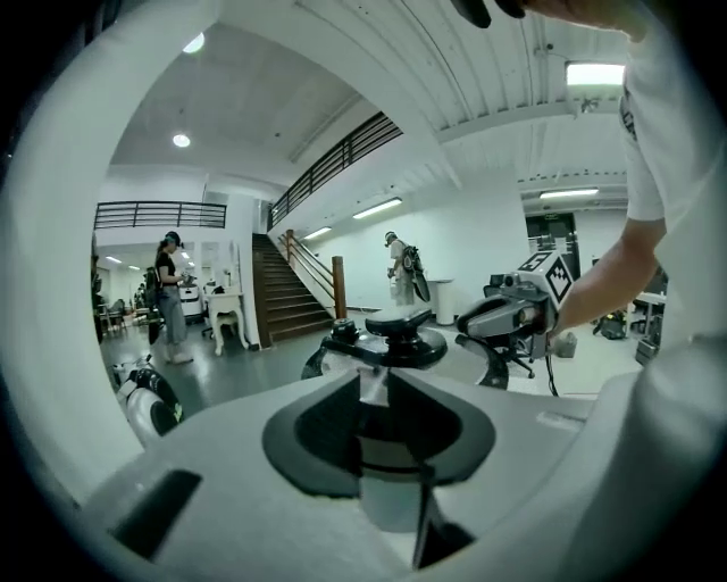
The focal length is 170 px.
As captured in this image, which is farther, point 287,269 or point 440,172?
point 287,269

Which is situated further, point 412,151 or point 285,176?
point 285,176

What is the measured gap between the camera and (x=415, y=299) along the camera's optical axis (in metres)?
2.695

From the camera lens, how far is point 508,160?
6.146ft

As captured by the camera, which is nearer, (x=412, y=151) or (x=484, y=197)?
(x=412, y=151)

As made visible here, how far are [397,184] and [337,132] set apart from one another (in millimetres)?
2299

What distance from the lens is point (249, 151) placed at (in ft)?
12.608

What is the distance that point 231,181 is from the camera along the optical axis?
4.670m

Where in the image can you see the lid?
(397, 341)

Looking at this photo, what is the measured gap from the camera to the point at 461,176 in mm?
2546

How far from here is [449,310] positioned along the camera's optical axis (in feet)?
8.873

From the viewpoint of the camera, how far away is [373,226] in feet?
13.209

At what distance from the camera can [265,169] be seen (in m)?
4.729

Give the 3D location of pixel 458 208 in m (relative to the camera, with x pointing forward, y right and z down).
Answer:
(2.711, 1.619, -1.442)

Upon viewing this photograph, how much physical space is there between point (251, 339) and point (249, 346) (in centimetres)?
13.9

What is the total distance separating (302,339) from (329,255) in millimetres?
3265

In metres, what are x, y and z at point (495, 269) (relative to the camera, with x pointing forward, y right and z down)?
(2.407, 2.075, -0.305)

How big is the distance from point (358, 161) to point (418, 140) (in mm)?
1133
